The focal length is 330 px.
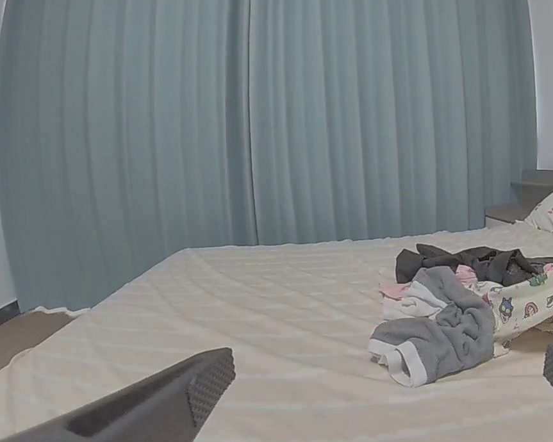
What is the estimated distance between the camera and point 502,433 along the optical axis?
0.32 metres

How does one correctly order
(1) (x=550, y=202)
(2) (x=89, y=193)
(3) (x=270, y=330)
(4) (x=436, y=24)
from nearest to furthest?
1. (3) (x=270, y=330)
2. (1) (x=550, y=202)
3. (4) (x=436, y=24)
4. (2) (x=89, y=193)

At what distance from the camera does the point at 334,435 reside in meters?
0.41

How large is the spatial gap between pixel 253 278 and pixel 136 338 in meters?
0.43

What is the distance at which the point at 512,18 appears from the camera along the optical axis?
1.39 m

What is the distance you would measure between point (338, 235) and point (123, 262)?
1176mm

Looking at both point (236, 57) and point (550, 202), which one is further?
point (236, 57)

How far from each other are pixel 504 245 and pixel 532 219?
34.1 cm

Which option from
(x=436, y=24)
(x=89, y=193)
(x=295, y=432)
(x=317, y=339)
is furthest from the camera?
(x=89, y=193)

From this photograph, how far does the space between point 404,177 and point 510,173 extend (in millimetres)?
708

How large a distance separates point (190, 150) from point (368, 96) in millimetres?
945

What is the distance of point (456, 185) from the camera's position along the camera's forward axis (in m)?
1.61

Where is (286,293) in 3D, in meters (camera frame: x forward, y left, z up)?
(0.933, -0.024, -0.200)

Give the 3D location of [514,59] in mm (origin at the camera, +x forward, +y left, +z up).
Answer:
(1443, -1338, 952)

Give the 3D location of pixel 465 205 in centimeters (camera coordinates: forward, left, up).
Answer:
(162.6, -103.1, 7.1)

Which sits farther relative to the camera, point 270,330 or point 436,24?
point 436,24

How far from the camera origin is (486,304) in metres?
0.55

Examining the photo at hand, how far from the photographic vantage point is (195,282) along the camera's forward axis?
3.560ft

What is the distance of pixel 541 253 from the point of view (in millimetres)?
861

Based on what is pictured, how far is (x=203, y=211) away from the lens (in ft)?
5.71

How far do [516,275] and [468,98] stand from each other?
1302mm

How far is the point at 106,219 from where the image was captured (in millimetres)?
1813

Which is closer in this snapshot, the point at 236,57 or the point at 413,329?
the point at 413,329
